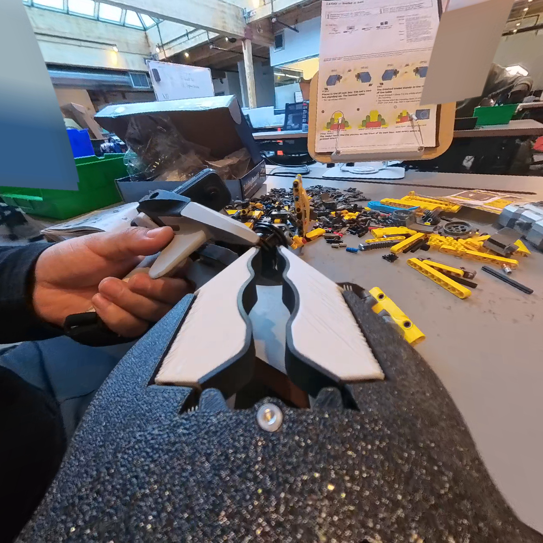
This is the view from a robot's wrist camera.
* **3D dist the booklet @ (94, 219) to the stand @ (382, 172):** 0.739 meters
* **3D dist the open box @ (189, 137) to the wheel @ (271, 234):** 0.569 meters
* **3D dist point (216, 142) to point (529, 172):** 3.959 meters
* **3D dist point (331, 411) to point (202, 157):** 0.670 meters
